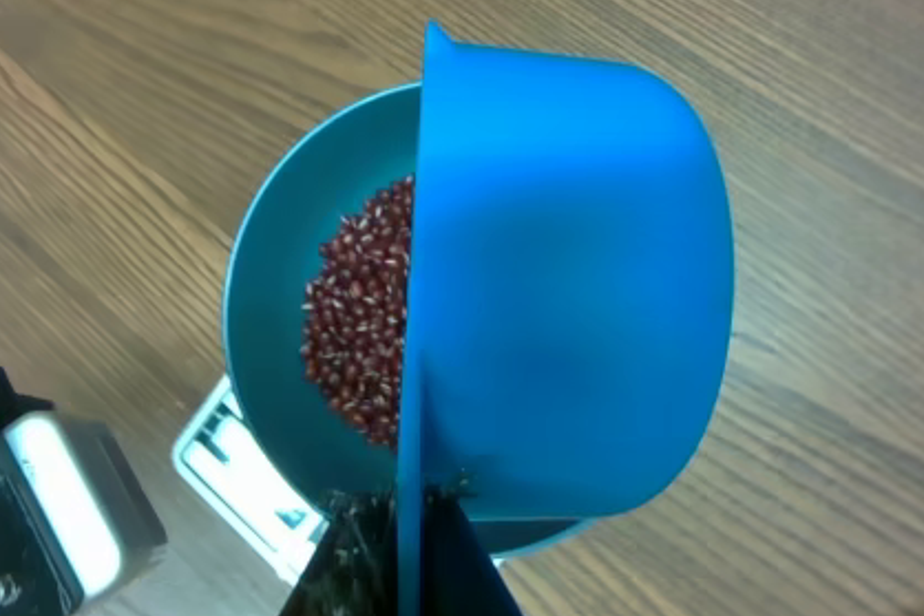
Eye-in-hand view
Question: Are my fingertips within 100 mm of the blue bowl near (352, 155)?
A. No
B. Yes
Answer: A

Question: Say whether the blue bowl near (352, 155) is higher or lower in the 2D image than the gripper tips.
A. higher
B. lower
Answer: A

